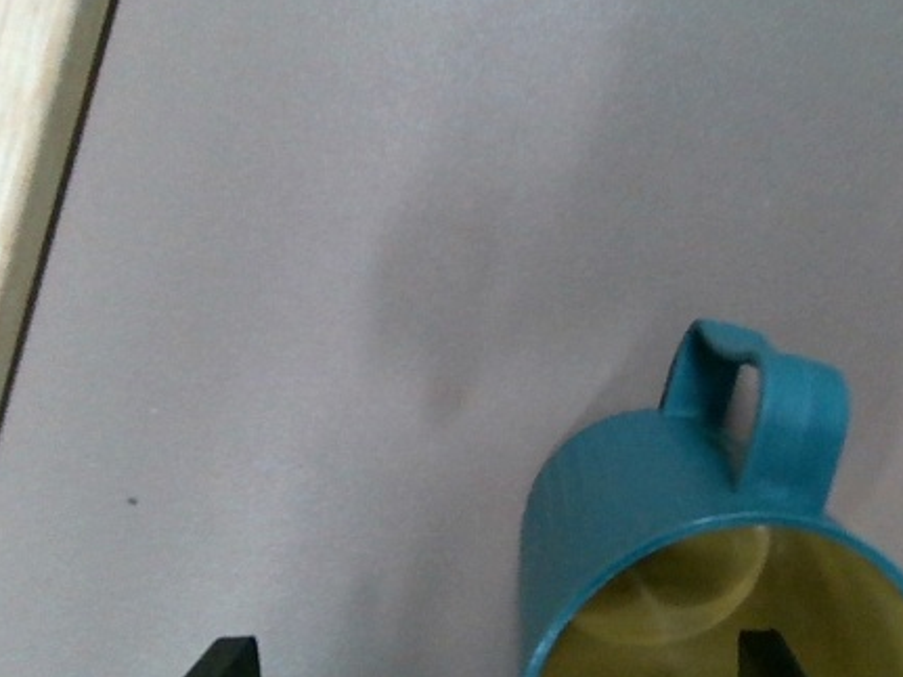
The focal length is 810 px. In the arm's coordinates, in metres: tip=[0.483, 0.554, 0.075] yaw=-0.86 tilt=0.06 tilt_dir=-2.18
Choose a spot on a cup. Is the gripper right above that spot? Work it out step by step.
Cup: at (719, 629)
Spot straight below the gripper: (509, 549)
Gap right in the image ~ 0.057 m
Gap up in the image ~ -0.026 m
Image right, in the arm's axes = (cos(yaw), sin(yaw)) = (cos(-0.86), sin(-0.86)) = (0.652, -0.758)
Image up, in the arm's axes = (-sin(yaw), cos(yaw)) = (0.758, 0.652)
Move = gap right * image right + gap up * image up = 0.057 * (0.652, -0.758) + (-0.026) * (0.758, 0.652) = (0.017, -0.060) m
Goal = tip + move = (0.483, 0.554) + (0.017, -0.060) = (0.500, 0.494) m
Distance to move = sqrt(0.017**2 + (-0.060)**2) = 0.062 m
Lined up (within 0.02 m)? 0.062 >= 0.02, so no
